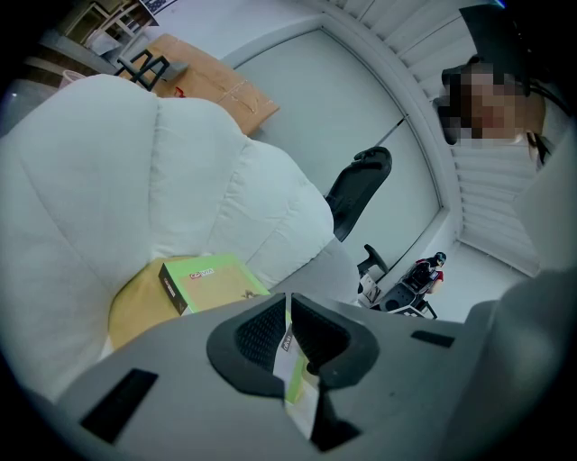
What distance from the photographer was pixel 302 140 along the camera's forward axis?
1.18m

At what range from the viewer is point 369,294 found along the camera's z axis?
5.601 feet

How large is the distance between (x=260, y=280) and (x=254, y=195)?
0.22 metres

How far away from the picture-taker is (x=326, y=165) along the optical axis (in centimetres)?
127.2

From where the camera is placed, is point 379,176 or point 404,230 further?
point 404,230

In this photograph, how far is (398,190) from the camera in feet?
4.76

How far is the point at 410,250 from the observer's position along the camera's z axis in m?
1.77

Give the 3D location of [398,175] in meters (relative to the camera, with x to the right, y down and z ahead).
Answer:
(1.419, -0.692, 1.394)

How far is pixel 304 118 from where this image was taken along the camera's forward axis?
3.641 ft

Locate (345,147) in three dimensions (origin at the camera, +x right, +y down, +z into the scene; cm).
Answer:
(60.3, -85.8, 123.7)

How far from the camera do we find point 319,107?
1.09 meters

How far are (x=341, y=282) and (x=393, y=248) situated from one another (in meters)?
1.95

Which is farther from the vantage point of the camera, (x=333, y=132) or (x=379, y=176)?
(x=333, y=132)

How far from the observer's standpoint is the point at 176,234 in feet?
0.65

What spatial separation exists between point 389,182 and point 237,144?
1.82 m

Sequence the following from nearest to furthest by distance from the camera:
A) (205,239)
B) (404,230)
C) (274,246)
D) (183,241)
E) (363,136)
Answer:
(183,241) → (205,239) → (274,246) → (363,136) → (404,230)

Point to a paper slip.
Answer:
(297,397)

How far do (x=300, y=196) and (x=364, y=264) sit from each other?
0.51m
